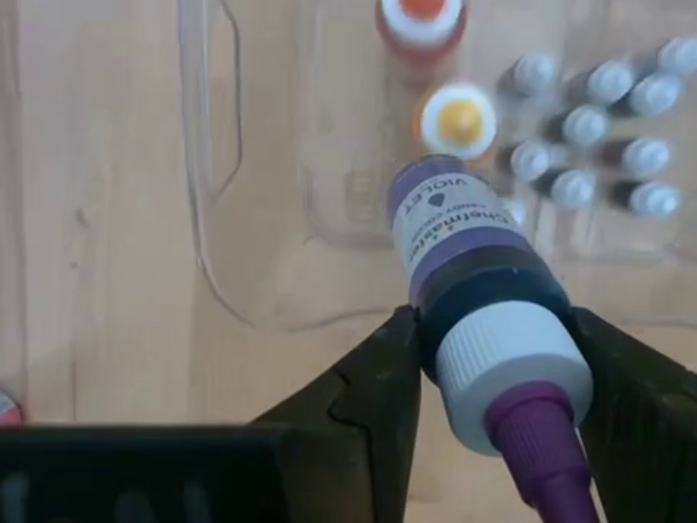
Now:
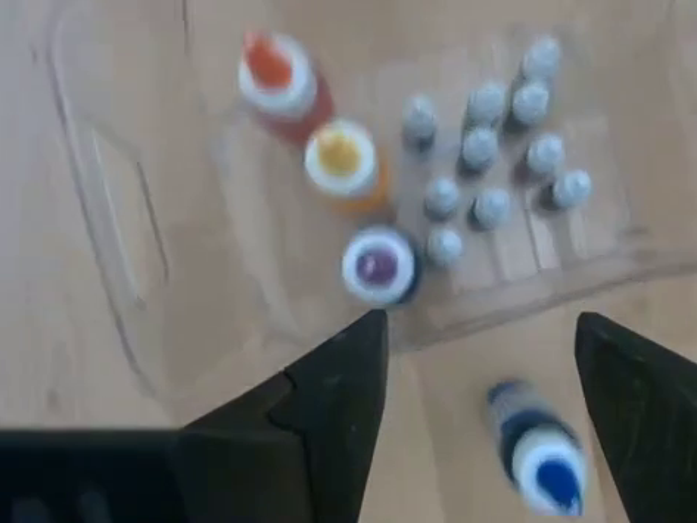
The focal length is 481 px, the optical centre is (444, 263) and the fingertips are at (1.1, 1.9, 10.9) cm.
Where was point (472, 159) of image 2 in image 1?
[573, 136]
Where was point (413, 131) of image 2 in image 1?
[523, 88]
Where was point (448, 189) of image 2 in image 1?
[542, 163]
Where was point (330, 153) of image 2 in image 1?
[455, 117]
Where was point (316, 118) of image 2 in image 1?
[441, 52]
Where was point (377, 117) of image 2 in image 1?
[489, 51]
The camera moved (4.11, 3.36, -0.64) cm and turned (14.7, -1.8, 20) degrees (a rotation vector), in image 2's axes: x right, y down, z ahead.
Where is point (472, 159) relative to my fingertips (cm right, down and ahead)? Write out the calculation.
Same point in image 1: (573, 136)
Lens distortion: small
Corrected for the turn = (573, 136) rotated by (-14.7, 1.8, -20) degrees = (554, 222)
Disparity in x = 554 - 472 = 82 px
Pixels from centre = 554 - 444 = 110 px
Depth = (focal length * move right - pixels from centre * move ahead) / disparity = (481 * 4.11 - 110 * (-0.64)) / 82 = (1976.91 - (-70.4)) / 82 = 2047.31 / 82 = 25.0 cm
Right of the camera = (x - centre x) * depth / focal length = (472 - 444) * 25.0 / 481 = 1.5 cm
Down from the camera = (y - centre y) * depth / focal length = (159 - 263) * 25.0 / 481 = -5.4 cm
From the fingertips = (right, down, depth) - fingertips = (1.5, -5.4, 25.0) - (1.1, 1.9, 10.9) = (0.4, -7.3, 14.1) cm
Would closing now pinch that exact spot? no
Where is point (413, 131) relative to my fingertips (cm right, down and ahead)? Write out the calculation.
Same point in image 1: (523, 88)
Lens distortion: small
Corrected for the turn = (523, 88) rotated by (-14.7, 1.8, -20) degrees = (493, 198)
Disparity in x = 493 - 413 = 80 px
Pixels from centre = 493 - 444 = 49 px
Depth = (focal length * move right - pixels from centre * move ahead) / disparity = (481 * 4.11 - 49 * (-0.64)) / 80 = (1976.91 - (-31.36)) / 80 = 2008.27 / 80 = 25.1 cm
Right of the camera = (x - centre x) * depth / focal length = (413 - 444) * 25.1 / 481 = -1.6 cm
Down from the camera = (y - centre y) * depth / focal length = (131 - 263) * 25.1 / 481 = -6.9 cm
From the fingertips = (right, down, depth) - fingertips = (-1.6, -6.9, 25.1) - (1.1, 1.9, 10.9) = (-2.7, -8.8, 14.2) cm
Would closing now pinch that exact spot? no
